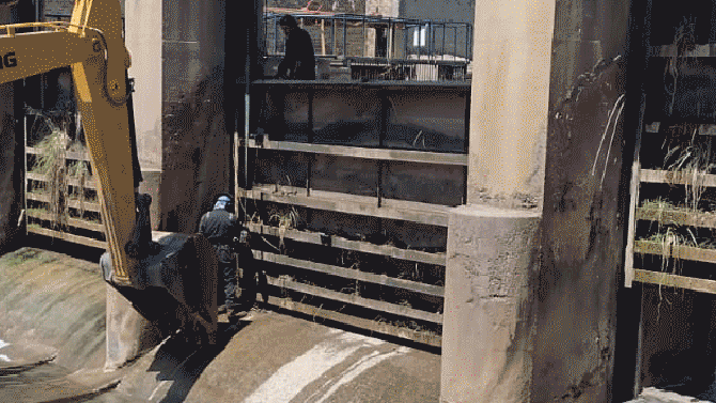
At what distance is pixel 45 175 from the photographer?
15.9 metres

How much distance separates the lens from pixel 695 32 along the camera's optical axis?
871cm

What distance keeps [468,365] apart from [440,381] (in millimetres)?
1018

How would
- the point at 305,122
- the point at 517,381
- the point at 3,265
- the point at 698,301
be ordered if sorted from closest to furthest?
the point at 517,381 < the point at 698,301 < the point at 305,122 < the point at 3,265

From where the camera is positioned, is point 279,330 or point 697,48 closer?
point 697,48

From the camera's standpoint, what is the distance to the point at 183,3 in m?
12.0

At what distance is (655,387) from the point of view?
31.2 feet

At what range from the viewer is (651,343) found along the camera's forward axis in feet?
31.0

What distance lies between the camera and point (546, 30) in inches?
311

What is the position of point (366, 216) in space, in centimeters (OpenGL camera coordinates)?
(8, -17, -1133)

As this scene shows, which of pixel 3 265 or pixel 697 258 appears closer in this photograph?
pixel 697 258

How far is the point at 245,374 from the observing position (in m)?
10.9

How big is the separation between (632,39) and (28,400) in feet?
25.3

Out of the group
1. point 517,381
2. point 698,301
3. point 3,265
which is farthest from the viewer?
point 3,265

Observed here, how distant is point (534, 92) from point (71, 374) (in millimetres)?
7302

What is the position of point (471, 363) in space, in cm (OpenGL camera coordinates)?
(91, -131, -824)

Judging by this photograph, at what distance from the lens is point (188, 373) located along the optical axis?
37.3 ft

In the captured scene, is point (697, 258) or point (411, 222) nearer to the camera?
point (697, 258)

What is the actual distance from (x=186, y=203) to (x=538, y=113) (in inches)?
223

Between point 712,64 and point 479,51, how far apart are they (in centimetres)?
197

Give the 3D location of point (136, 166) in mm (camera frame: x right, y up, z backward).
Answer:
(-2479, 391, -10846)

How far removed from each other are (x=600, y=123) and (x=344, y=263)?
13.3 feet

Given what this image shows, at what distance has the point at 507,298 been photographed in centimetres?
808
